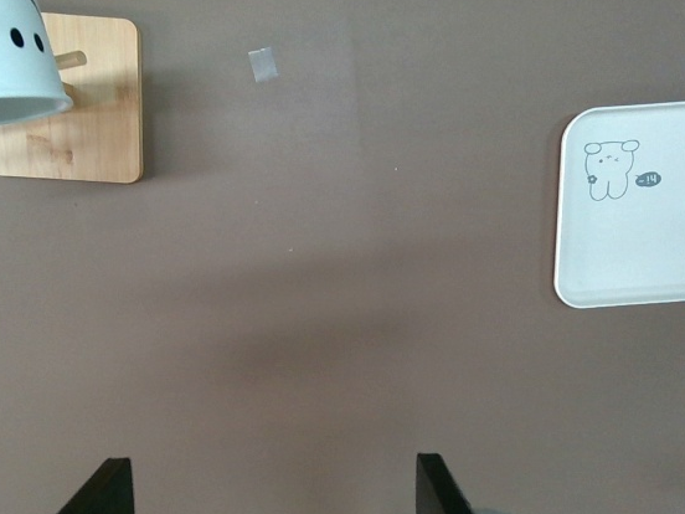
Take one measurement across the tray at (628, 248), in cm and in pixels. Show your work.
Physical size ≈ 22.2 cm
Edge pixels: (627, 106), (627, 304)
Apparent size = 304 - 106 = 198 px
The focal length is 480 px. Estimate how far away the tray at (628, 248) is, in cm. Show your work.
Depth = focal length × physical size / apparent size = 480 × 22.2 / 198 = 53.8 cm
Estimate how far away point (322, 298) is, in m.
0.555
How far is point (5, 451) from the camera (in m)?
0.596
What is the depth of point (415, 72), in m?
0.498
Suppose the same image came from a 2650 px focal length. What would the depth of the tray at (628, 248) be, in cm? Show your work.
Depth = focal length × physical size / apparent size = 2650 × 22.2 / 198 = 297.1 cm
